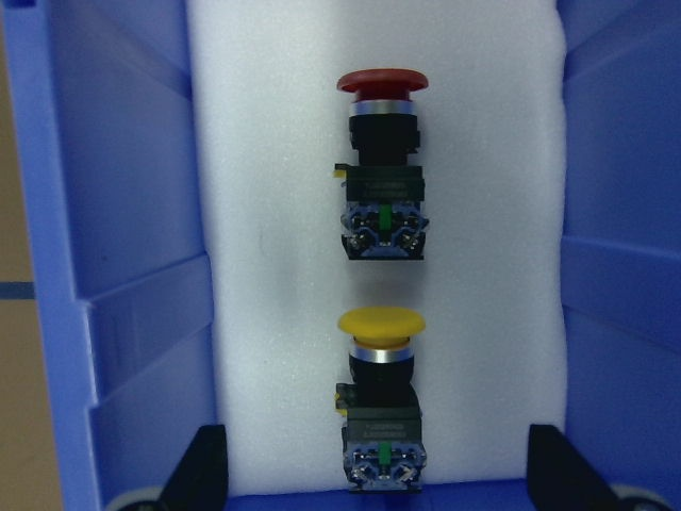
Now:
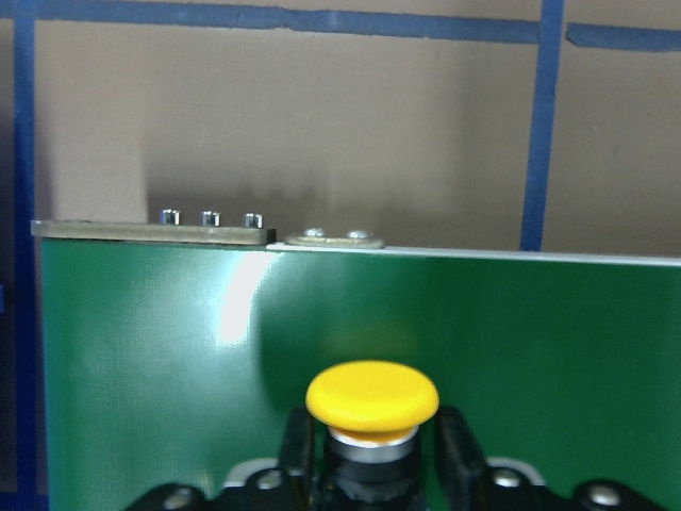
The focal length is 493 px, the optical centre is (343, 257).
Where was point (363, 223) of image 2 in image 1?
out of view
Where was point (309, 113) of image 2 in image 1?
out of view
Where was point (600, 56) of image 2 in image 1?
out of view
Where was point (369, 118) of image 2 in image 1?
out of view
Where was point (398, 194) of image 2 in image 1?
out of view
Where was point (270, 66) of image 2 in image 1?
out of view
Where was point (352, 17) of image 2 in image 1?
out of view
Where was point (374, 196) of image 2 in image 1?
out of view
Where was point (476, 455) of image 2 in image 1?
on the gripper
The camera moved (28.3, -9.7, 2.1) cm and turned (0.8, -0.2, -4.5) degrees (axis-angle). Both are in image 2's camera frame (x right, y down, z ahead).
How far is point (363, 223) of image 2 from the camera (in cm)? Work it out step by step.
Match in image 1: out of view, so can't triangulate
Depth ≈ 23.2 cm
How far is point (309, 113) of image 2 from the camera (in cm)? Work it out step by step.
Match in image 1: out of view, so can't triangulate
Depth ≈ 22.7 cm
